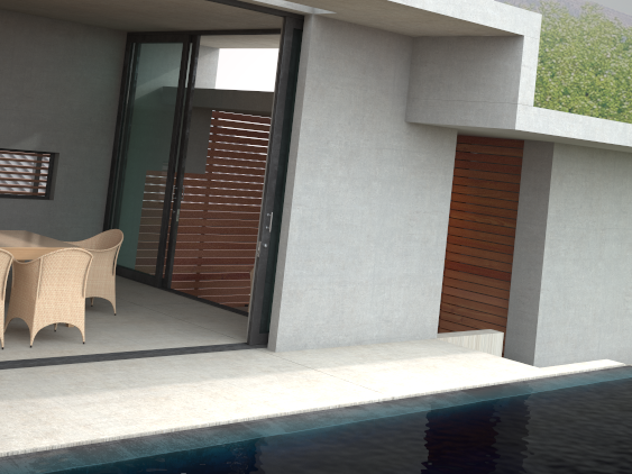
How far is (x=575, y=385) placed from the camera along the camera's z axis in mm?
9581

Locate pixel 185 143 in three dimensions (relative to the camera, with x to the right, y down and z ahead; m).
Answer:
(-1.63, -1.18, 12.60)

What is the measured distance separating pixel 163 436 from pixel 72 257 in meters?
2.67

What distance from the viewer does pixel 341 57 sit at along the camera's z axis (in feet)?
32.3

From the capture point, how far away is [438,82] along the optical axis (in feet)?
33.4

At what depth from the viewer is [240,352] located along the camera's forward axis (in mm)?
9691

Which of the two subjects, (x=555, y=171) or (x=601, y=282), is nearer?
(x=555, y=171)

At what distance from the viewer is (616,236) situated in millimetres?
13531

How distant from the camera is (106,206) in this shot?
45.4 ft

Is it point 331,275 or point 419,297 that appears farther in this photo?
point 419,297

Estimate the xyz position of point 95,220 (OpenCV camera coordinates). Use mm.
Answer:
(-2953, -243, 13779)

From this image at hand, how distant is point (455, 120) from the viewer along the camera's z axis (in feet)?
32.8

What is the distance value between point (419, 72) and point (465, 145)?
3573mm

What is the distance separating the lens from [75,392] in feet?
25.5

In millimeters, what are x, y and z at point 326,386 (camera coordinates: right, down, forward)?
(95, 1238, 8638)

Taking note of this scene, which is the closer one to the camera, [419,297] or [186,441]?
[186,441]

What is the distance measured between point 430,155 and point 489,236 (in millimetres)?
2928

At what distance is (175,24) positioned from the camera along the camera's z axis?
11.9 metres

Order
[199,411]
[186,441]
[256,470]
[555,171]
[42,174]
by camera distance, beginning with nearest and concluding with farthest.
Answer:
[256,470] → [186,441] → [199,411] → [555,171] → [42,174]

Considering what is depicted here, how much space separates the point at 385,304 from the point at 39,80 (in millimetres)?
5548

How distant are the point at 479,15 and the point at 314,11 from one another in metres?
1.65

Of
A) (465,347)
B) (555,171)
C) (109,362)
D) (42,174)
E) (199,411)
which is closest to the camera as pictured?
(199,411)

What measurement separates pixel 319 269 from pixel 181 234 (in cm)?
559
